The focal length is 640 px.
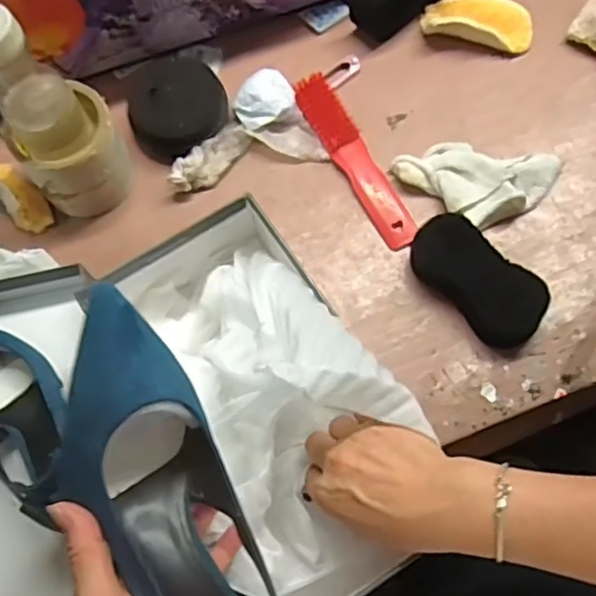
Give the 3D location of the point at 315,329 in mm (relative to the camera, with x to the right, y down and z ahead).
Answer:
(12, 22, 431)

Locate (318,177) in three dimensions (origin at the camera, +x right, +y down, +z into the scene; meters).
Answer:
(0.019, -0.113, 0.617)

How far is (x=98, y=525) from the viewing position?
0.34 meters

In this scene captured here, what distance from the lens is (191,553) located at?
1.153 ft

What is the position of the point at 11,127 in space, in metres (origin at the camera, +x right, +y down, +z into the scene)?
(-0.236, -0.139, 0.544)

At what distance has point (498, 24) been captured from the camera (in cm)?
65.2

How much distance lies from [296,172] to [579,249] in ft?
0.88

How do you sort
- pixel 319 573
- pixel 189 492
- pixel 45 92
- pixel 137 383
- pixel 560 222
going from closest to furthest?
pixel 137 383, pixel 189 492, pixel 319 573, pixel 45 92, pixel 560 222

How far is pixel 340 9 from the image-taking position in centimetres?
67.7

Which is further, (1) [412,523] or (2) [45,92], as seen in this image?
(2) [45,92]

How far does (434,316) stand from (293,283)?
158 millimetres

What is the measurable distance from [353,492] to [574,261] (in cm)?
31.5

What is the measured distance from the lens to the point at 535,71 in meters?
0.65

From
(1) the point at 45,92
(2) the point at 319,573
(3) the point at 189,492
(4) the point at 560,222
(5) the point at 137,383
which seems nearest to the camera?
(5) the point at 137,383

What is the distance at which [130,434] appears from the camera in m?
0.36

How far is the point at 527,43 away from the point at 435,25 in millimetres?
95

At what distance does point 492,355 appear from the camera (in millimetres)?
545

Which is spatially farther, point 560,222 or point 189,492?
point 560,222

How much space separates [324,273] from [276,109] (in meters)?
0.16

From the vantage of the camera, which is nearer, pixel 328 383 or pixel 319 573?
pixel 328 383

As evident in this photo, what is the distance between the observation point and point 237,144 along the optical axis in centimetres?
61.9

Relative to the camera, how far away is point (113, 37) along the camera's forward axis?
62.7cm

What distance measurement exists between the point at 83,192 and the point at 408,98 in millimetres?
321
